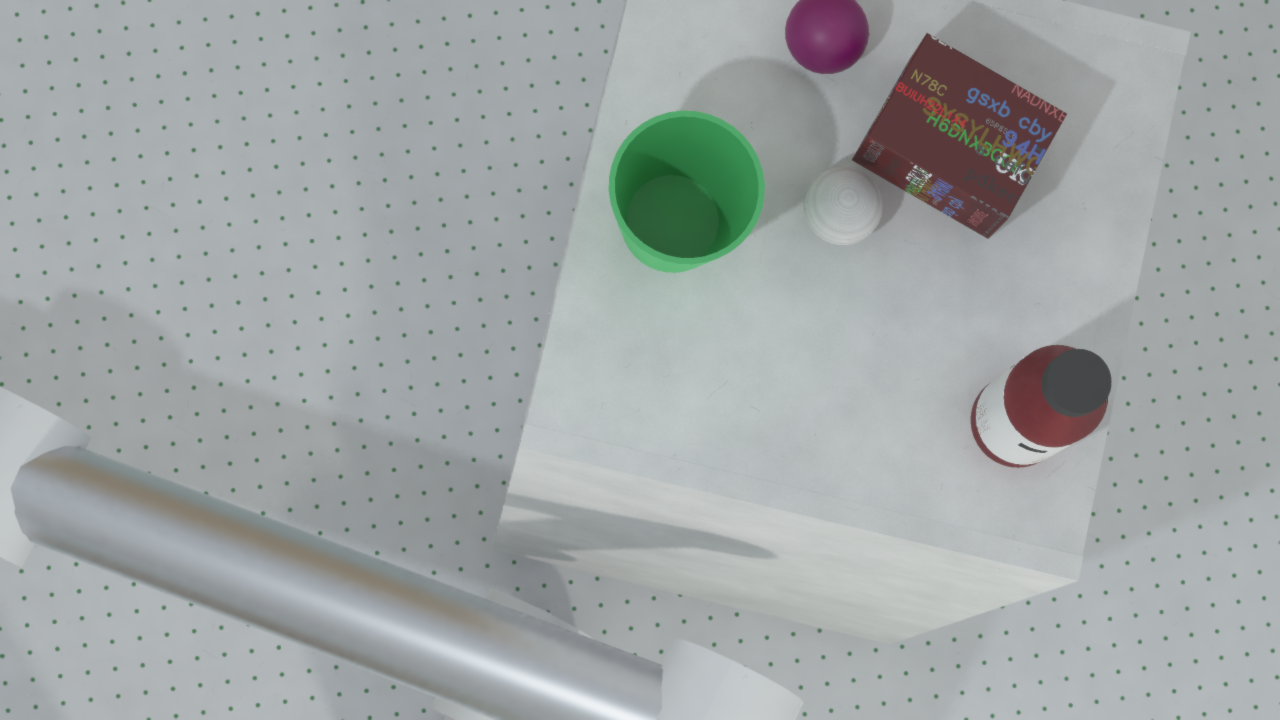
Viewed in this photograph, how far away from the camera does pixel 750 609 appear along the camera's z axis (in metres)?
2.03

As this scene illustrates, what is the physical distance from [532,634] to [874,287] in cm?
30.6

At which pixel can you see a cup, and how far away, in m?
(685,190), 1.468 m

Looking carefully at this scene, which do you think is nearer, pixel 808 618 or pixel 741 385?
pixel 741 385

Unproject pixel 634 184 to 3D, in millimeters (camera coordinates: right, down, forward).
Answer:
(-3, -88, 1452)

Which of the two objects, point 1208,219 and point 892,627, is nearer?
point 892,627

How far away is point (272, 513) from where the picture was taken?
202.7 cm

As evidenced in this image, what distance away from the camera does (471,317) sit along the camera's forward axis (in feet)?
6.75

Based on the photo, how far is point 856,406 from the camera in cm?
146.2

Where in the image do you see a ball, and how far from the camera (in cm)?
(827, 34), 144.7 cm

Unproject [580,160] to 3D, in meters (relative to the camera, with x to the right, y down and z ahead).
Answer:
(-0.043, -0.144, 2.082)

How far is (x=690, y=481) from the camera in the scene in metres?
1.45

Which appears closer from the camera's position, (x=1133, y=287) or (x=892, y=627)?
(x=1133, y=287)

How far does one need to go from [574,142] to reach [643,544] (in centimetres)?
42.0

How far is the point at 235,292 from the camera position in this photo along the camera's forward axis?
204.9 cm

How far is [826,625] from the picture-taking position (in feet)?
6.61

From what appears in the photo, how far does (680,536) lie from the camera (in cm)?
167.4

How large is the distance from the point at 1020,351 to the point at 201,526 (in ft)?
1.63

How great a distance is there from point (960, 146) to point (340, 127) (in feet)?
2.44
